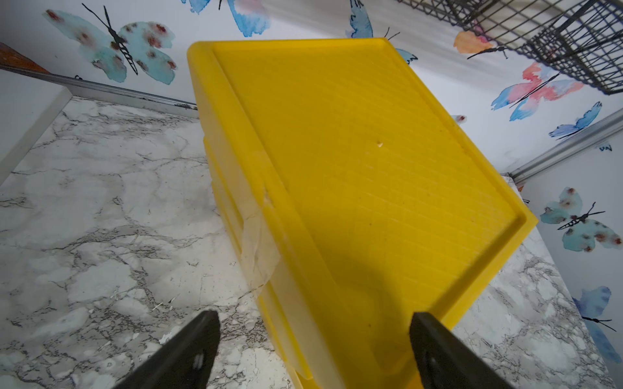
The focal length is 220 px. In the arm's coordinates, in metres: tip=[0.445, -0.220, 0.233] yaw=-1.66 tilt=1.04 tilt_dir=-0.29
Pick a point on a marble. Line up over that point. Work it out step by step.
Marble: at (117, 257)
Going straight down, the gripper lands at: (314, 321)
Offset right in the image ≈ -0.175 m
Offset up in the image ≈ 0.072 m
Image right, in the arm's axes = (cos(yaw), sin(yaw)) = (cos(-1.66), sin(-1.66)) = (-0.089, -0.996)
Image up, in the arm's axes = (-sin(yaw), cos(yaw)) = (0.996, -0.089)
Move = offset right × image right + offset up × image up = -0.175 × (-0.089, -0.996) + 0.072 × (0.996, -0.089) = (0.087, 0.168) m
Goal = tip + move = (0.445, -0.220) + (0.087, 0.168) = (0.532, -0.052) m
Length of the move = √(0.087² + 0.168²) = 0.189 m
Lined up before the move (within 0.02 m)? 0.189 ≥ 0.02, so no
